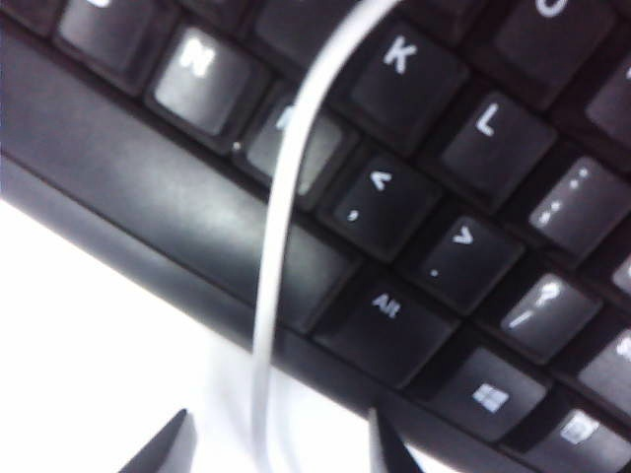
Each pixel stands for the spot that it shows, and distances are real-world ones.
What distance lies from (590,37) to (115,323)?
0.119 meters

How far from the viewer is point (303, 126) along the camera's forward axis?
8.6 centimetres

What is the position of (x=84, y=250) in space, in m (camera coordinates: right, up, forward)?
(-0.055, -0.003, 0.104)

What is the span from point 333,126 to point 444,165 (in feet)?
0.073

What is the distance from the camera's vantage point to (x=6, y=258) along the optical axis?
4.42 inches

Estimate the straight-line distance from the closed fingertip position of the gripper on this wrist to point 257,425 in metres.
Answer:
0.022

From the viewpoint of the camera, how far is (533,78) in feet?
0.262

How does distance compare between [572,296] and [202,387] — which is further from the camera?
[202,387]

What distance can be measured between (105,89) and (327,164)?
4.6cm

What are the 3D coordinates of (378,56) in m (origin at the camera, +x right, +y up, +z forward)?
(0.010, 0.033, 0.081)

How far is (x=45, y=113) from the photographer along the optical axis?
0.295ft

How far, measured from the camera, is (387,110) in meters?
0.083

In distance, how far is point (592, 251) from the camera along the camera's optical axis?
0.088m

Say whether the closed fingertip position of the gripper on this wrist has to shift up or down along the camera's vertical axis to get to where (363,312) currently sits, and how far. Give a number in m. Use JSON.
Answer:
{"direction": "up", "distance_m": 0.022}

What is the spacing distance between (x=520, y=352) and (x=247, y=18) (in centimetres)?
8.6

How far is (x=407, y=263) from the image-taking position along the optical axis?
0.300ft

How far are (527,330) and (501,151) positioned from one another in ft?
0.122

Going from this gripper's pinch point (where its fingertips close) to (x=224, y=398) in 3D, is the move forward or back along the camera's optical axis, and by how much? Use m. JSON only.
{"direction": "forward", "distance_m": 0.023}

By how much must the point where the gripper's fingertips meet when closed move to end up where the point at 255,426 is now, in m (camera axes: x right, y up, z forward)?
(-0.008, -0.010, 0.019)

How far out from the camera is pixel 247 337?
0.106 metres

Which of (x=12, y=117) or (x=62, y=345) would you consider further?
(x=62, y=345)

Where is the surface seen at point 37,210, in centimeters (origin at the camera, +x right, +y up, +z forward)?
(-6.3, 0.6, 10.0)

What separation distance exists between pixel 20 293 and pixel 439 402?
106 millimetres

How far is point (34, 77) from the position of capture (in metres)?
0.088
